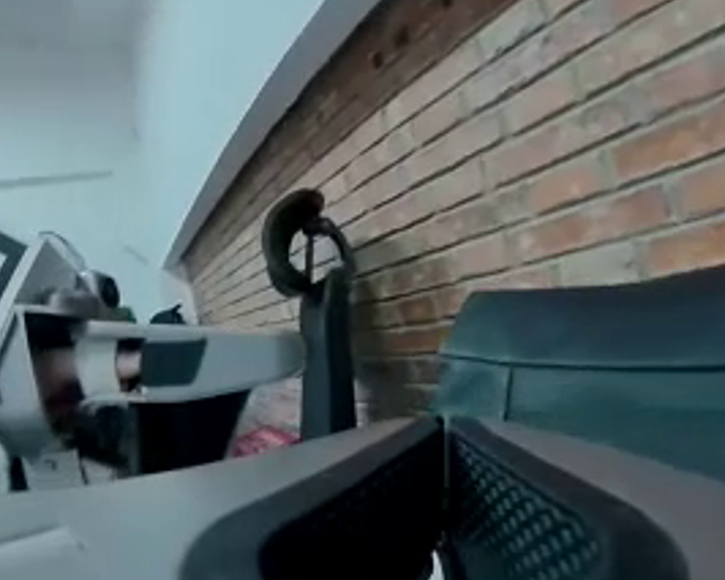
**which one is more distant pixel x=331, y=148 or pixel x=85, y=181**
pixel x=85, y=181

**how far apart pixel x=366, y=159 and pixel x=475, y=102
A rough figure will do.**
approximately 294 mm

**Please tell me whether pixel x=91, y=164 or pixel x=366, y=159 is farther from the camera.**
pixel x=91, y=164

